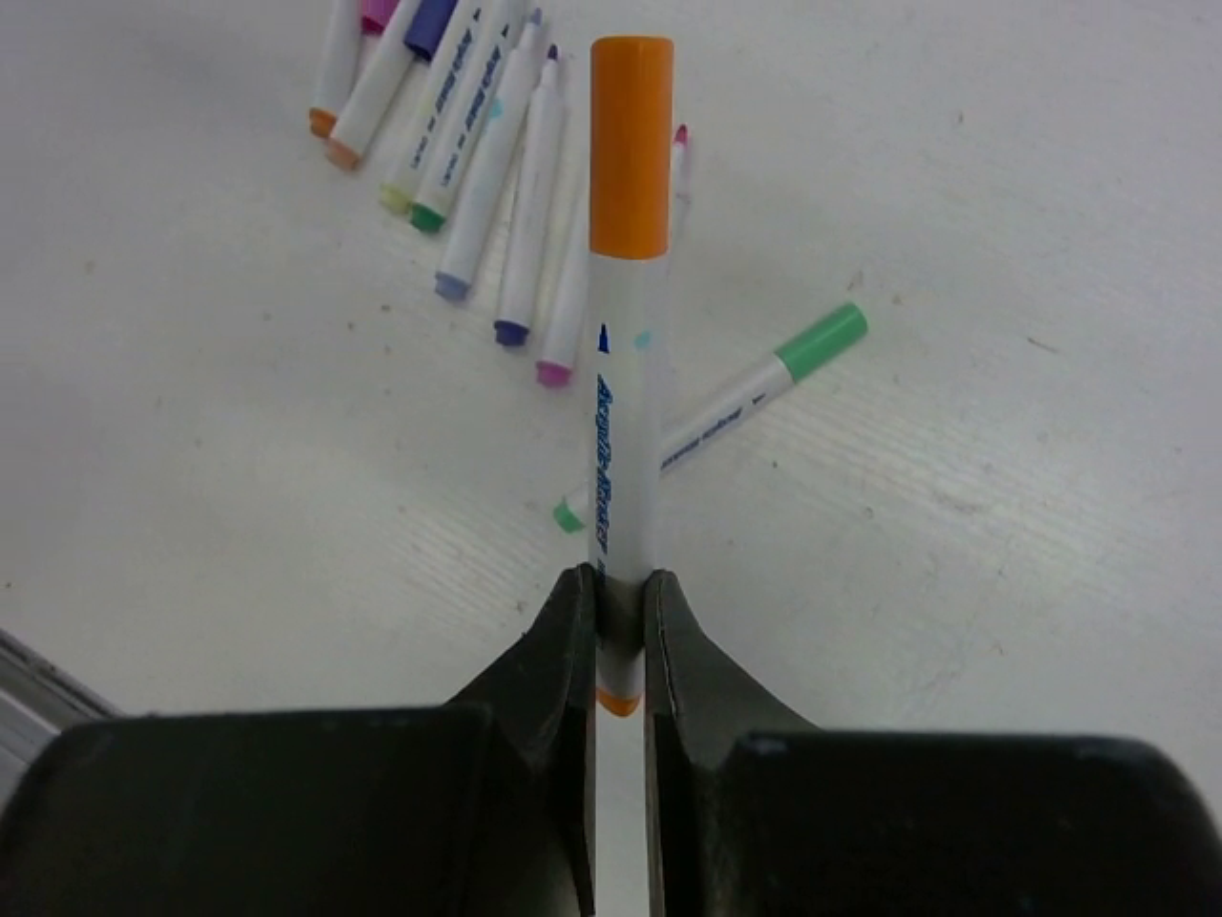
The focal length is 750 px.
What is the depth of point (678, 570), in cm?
25.7
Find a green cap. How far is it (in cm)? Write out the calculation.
Position in the image: (837, 329)
Edges: (785, 366), (862, 315)
Apparent size = √((862 − 785)² + (366 − 315)²) = 92 px
True size ≈ 2.9 cm
Distance from the camera = focal length × true size ÷ apparent size = 750 × 2.9 ÷ 92 = 23.6 cm
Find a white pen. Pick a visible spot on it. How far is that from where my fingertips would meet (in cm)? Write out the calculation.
Where the fingertips would meet: at (619, 561), depth ≈ 14.9 cm
White pen: at (545, 123), depth ≈ 27.0 cm
Ahead = object depth − fingertip depth = 27.0 − 14.9 = 12.1 cm
Right of the fingertips ≈ -2.8 cm
Down from the fingertips ≈ -14.3 cm
Straight-line distance = √(ahead² + right² + down²) = √(12.1² + (-2.8)² + (-14.3)²) = 18.9 cm
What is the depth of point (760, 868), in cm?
3.4
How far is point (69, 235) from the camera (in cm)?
30.9
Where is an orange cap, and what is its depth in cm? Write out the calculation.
Position in the image: (631, 67)
Edges: (590, 146), (668, 148)
Apparent size = √((668 − 590)² + (148 − 146)²) = 78 px
True size ≈ 1.1 cm
Distance from the camera = focal length × true size ÷ apparent size = 750 × 1.1 ÷ 78 = 10.6 cm
